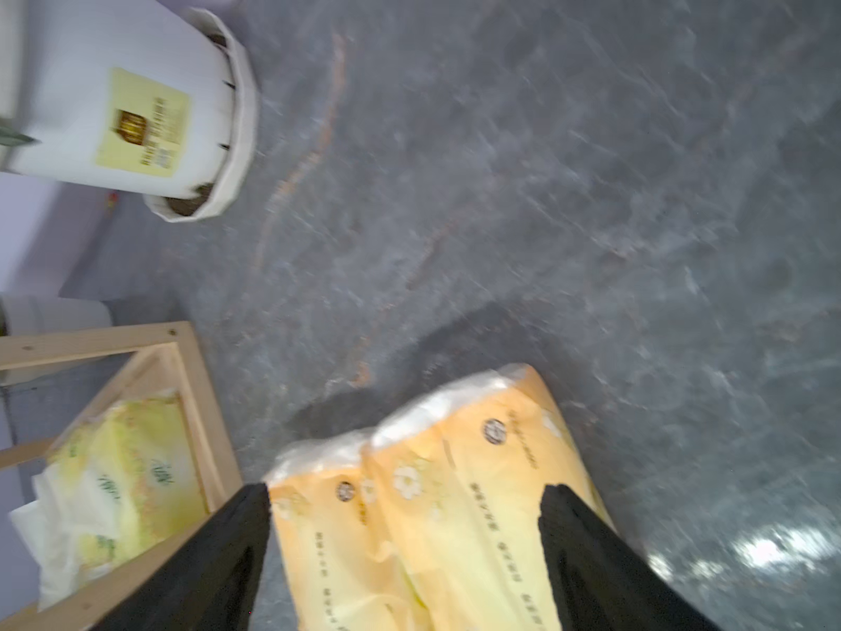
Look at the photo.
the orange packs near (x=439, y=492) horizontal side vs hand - Right.
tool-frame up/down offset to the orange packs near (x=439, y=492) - 2.7 inches down.
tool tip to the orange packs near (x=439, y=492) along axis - 2.2 inches.
